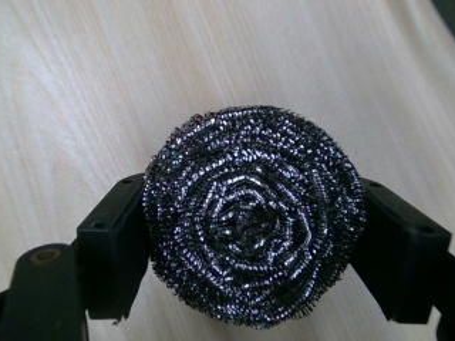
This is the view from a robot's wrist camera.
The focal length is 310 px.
Q: Can I get the width of the round steel-wool scouring ball @ 252,188? Give it in cm. Just the number.
A: 5.5
Q: What's the distance to the round steel-wool scouring ball @ 252,188 from the camera position? Give it in cm. Just the number.
A: 7.2
